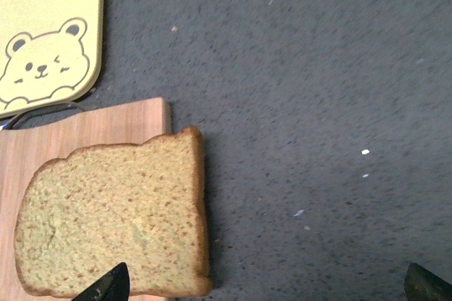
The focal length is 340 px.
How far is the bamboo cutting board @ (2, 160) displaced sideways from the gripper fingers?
Left: 8.4 in.
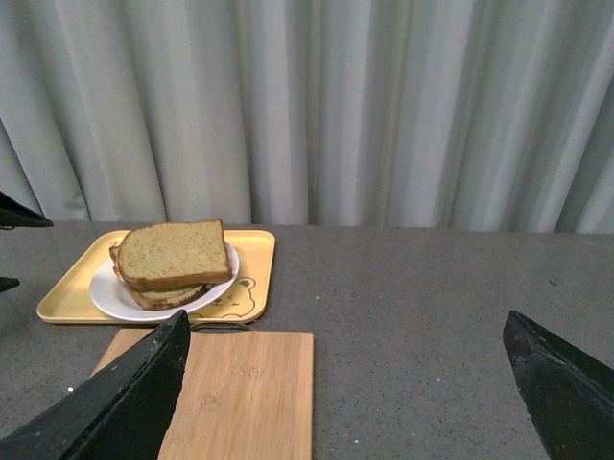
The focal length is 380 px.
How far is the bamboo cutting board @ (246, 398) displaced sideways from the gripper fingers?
Left: 2.8 in.
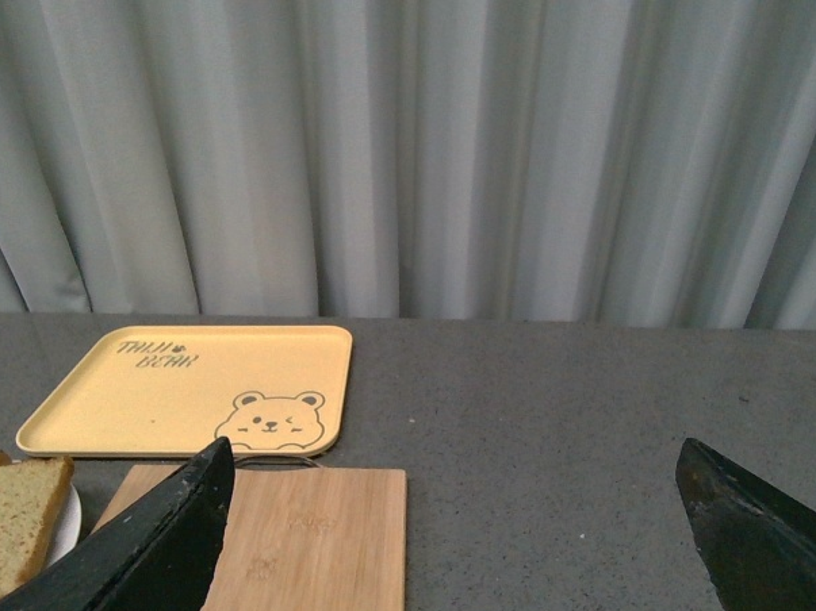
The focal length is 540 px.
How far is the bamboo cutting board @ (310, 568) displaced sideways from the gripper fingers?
Left: 2.8 in.
